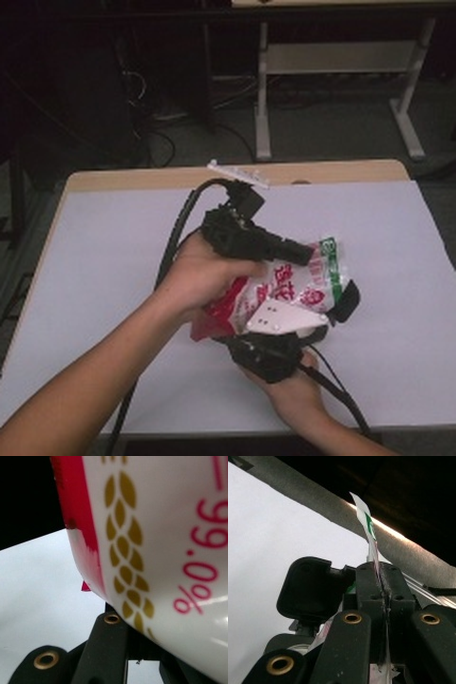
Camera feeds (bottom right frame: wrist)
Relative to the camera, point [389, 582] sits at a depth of 0.094m.
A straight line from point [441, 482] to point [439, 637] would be 1.262m long.
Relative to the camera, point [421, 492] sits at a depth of 1.225m.
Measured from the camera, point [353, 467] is 1.276m away.
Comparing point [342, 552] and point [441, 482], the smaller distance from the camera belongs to point [342, 552].
